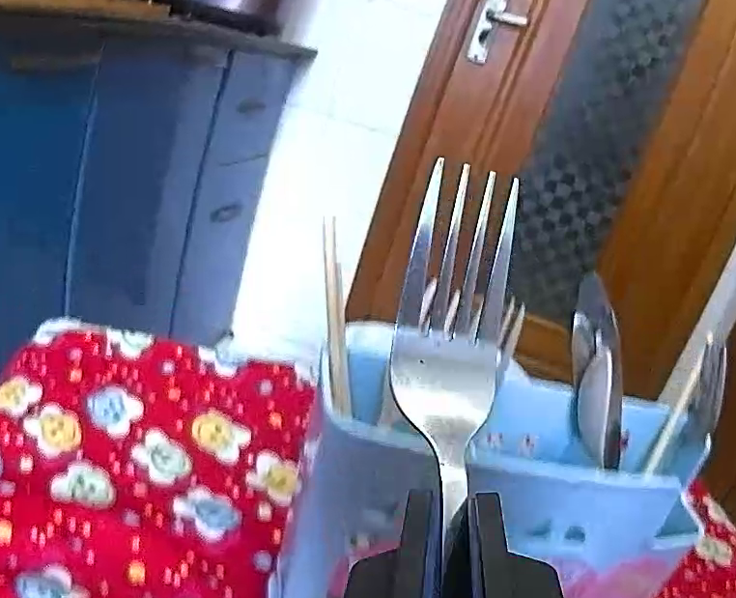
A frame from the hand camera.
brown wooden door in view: yes
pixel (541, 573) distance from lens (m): 0.087
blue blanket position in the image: not visible
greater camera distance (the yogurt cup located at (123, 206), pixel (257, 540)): not in view
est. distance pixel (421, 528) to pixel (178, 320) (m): 1.183
